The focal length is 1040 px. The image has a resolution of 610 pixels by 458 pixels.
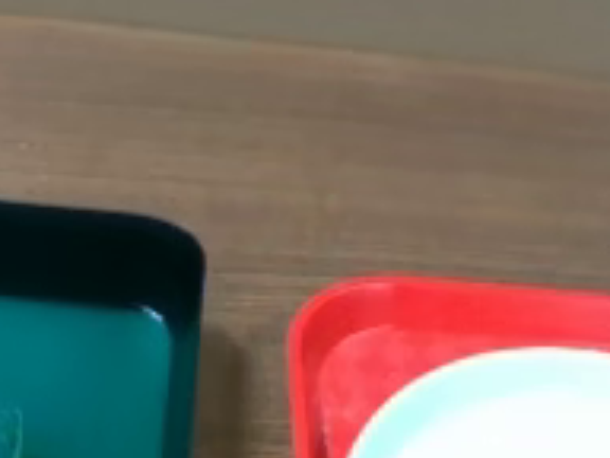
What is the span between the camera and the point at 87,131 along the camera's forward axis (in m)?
0.489

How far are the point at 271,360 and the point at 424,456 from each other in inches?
2.71

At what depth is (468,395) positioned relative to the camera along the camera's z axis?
0.349 meters

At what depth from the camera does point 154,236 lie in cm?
36.0

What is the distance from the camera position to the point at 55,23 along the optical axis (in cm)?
58.3

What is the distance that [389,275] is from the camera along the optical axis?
0.427 meters

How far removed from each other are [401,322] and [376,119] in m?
0.177

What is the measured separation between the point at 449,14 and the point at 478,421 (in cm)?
32.2

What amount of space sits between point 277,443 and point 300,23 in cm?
32.5

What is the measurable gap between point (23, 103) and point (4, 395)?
208mm

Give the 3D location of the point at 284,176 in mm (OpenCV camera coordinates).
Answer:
(-10, -25, 481)

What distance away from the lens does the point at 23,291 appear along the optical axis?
0.372 meters

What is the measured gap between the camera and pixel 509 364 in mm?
358

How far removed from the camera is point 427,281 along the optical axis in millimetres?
392

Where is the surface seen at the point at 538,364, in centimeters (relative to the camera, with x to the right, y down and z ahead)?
(7.9, 4.6, 36.2)

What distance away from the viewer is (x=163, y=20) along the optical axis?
594 mm

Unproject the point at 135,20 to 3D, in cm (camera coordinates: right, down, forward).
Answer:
(-10.0, -12.2, 59.2)
